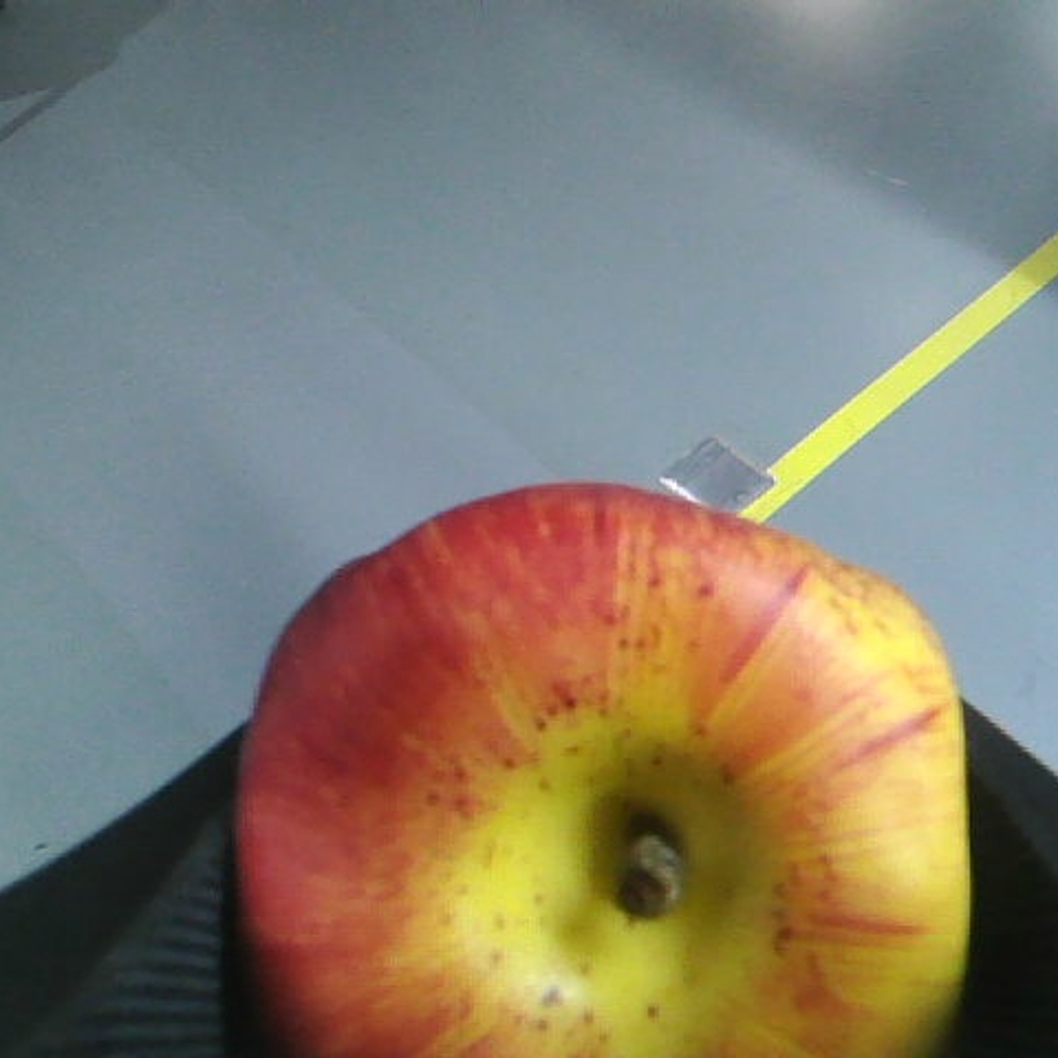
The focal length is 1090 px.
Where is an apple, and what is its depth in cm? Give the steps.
Position in the image: (596, 750)
Edge pixels: (243, 771), (964, 771)
Span in the image = 964 - 243 = 721 px
Actual span ~ 6.3 cm
Distance = focal length * actual span / span in the image = 1090 * 6.3 / 721 = 9.5 cm
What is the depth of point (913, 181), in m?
1.85
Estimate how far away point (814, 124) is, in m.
1.96
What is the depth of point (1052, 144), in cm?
190.6
